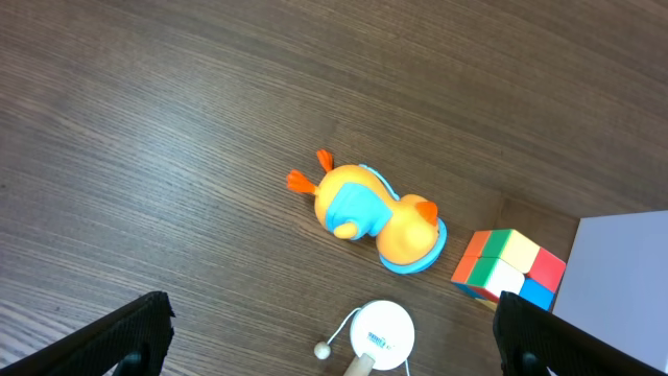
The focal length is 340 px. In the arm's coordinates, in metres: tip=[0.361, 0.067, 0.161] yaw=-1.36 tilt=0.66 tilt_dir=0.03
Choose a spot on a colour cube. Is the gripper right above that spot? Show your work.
Colour cube: at (506, 264)
Where the gripper would land: (301, 274)
Gap right in the image ≈ 0.142 m
Gap up in the image ≈ 0.008 m
Image right, in the arm's axes = (cos(yaw), sin(yaw)) = (cos(-1.36), sin(-1.36)) = (0.209, -0.978)
Image up, in the arm's axes = (-sin(yaw), cos(yaw)) = (0.978, 0.209)
Move = gap right · image right + gap up · image up = 0.142 · (0.209, -0.978) + 0.008 · (0.978, 0.209) = (0.038, -0.137) m
Goal = tip + move = (0.361, 0.067) + (0.038, -0.137) = (0.399, -0.070) m
Length of the move = √(0.038² + (-0.137)²) = 0.142 m
Lined up (within 0.02 m)? 0.142 ≥ 0.02, so no
